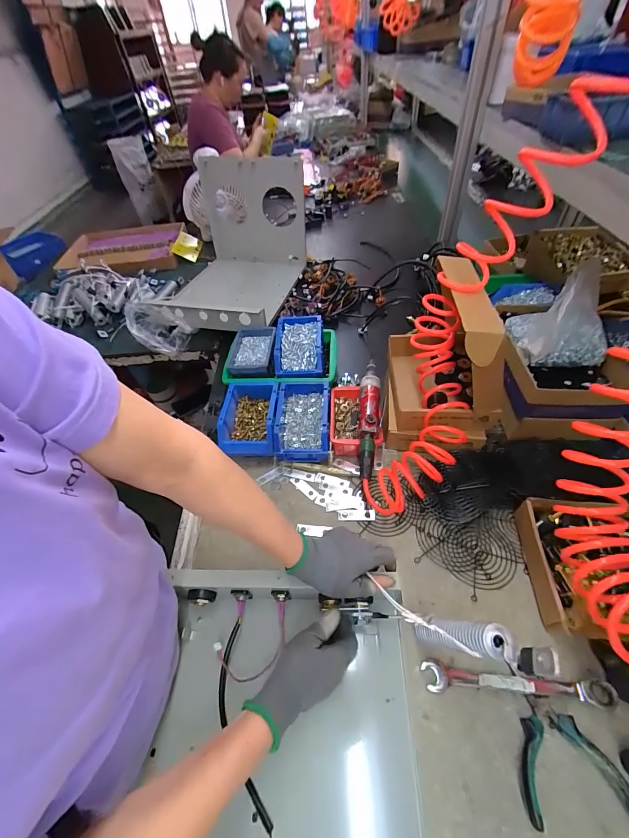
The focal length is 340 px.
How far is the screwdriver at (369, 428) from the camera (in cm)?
62.8
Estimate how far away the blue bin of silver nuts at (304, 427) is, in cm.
67.6
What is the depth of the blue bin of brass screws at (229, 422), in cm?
68.5
